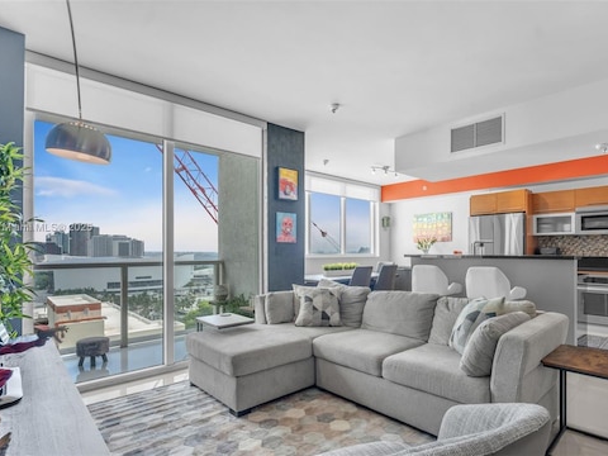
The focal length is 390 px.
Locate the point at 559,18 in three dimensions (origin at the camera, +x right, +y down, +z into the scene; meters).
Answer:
(1.72, -1.41, 2.46)

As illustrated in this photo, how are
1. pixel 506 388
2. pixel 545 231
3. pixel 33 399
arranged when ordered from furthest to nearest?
pixel 545 231, pixel 506 388, pixel 33 399

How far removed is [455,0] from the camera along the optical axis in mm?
2336

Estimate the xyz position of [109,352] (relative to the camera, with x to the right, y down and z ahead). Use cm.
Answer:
(-182, 118, 381)

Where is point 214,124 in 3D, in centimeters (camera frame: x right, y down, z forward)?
(-96, -113, 432)

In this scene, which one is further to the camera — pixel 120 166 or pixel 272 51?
pixel 120 166

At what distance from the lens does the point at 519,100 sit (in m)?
3.82

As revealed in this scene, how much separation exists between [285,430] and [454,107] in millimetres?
3505

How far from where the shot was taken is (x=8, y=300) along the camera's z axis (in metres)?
2.46

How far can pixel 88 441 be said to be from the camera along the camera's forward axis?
112 cm

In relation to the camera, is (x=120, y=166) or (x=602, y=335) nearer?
(x=120, y=166)

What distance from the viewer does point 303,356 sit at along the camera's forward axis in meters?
3.14

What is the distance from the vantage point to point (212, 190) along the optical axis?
14.7 feet

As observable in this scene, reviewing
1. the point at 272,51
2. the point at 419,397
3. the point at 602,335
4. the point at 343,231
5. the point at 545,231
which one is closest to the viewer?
the point at 419,397

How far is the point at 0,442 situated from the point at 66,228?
8.81 ft

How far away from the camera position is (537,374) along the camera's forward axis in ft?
7.33

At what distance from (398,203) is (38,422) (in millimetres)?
8314

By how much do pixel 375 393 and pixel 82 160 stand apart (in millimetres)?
2416

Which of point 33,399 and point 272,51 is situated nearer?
point 33,399

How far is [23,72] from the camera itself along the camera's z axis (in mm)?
2995

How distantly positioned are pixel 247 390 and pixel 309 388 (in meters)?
0.63

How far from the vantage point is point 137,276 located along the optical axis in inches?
155

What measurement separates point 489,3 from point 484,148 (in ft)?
6.97
